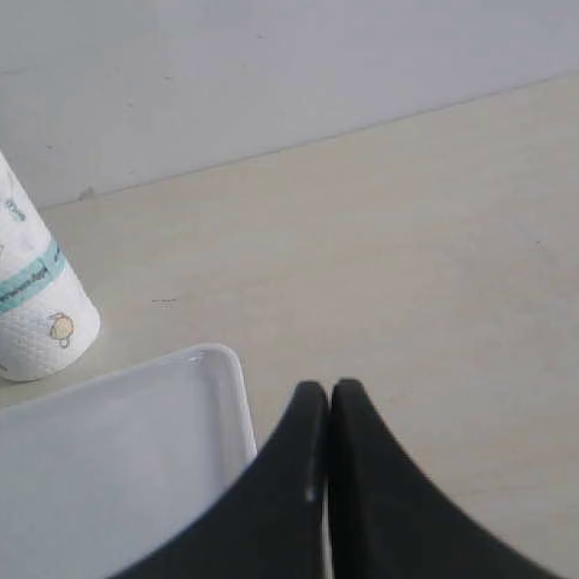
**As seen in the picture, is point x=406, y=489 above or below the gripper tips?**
below

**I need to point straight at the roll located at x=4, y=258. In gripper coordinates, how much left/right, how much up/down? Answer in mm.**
left 206 / down 59

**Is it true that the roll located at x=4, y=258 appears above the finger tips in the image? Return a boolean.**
true

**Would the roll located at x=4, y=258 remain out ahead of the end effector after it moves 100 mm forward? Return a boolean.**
true

